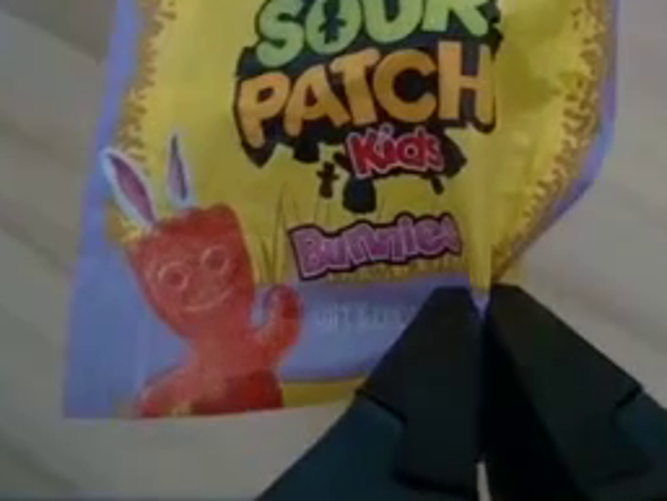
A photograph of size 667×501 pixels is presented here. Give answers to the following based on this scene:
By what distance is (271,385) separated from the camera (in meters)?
0.106

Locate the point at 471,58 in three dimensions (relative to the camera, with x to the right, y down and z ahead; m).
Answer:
(0.017, -0.024, 0.101)

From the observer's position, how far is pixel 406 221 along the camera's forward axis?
10.3 centimetres

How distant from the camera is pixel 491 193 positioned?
103 mm

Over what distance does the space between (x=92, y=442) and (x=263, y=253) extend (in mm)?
94

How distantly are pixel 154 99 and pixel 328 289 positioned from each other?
34mm

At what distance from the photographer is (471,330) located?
9.0 cm

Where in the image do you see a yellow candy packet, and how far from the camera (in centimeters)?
[343, 128], 10.4 centimeters

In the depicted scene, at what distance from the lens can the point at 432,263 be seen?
10.3 centimetres

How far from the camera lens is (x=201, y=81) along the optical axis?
0.110 metres

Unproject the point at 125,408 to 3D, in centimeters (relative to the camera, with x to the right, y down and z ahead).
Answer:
(-2.5, 1.9, 10.6)

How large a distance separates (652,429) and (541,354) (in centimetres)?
1.6

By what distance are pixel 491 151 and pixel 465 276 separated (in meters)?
0.016

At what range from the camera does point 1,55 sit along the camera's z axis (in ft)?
0.815

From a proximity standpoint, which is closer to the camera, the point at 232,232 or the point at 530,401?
the point at 530,401

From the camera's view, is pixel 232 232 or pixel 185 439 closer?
pixel 232 232

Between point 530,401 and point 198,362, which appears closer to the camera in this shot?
point 530,401

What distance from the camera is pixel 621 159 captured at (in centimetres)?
20.4
